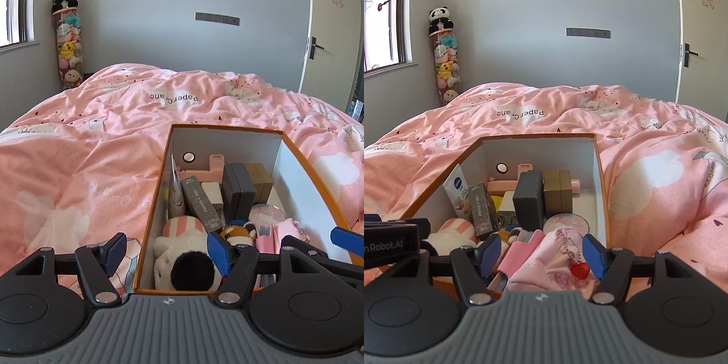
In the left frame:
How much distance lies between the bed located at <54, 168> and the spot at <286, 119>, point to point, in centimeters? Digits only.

77.8

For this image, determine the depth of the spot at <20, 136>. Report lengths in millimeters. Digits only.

341

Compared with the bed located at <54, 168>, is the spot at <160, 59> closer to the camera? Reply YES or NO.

NO.

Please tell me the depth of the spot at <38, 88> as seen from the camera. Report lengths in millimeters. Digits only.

1487

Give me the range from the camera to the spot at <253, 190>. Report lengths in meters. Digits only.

0.285

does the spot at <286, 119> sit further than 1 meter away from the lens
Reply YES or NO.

NO.

